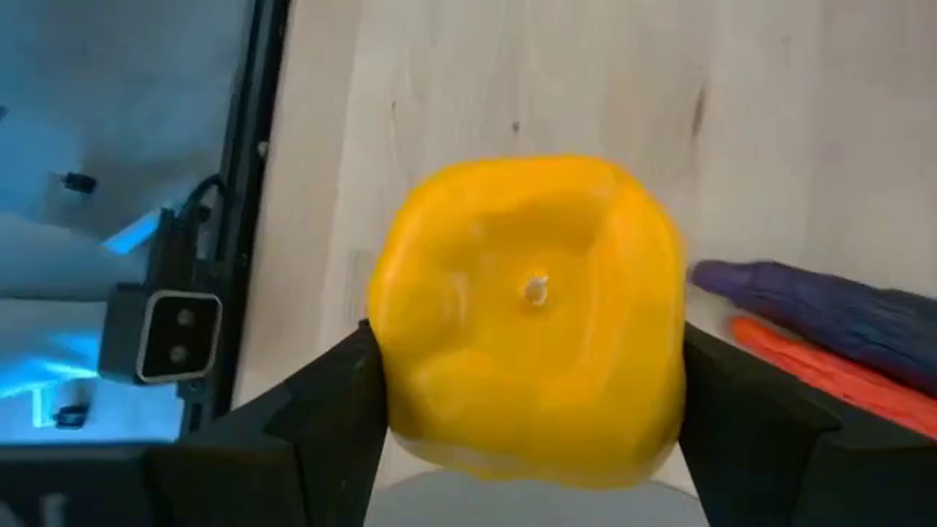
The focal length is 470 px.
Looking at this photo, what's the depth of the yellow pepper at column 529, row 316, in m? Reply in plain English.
In this image, the depth of the yellow pepper at column 529, row 316 is roughly 0.088 meters.
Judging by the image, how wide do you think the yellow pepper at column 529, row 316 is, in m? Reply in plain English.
The true width of the yellow pepper at column 529, row 316 is 0.057 meters.
